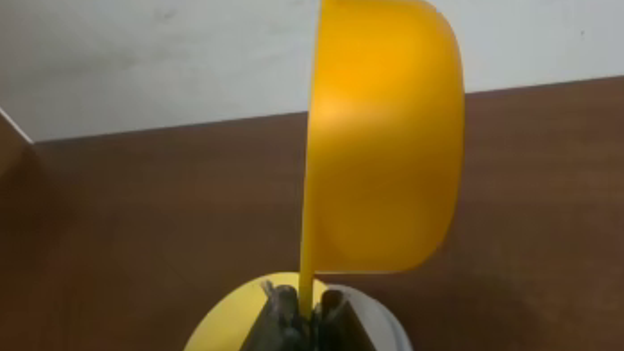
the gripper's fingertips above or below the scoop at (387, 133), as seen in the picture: below
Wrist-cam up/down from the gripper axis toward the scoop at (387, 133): up
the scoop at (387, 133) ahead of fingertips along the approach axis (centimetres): 1.1
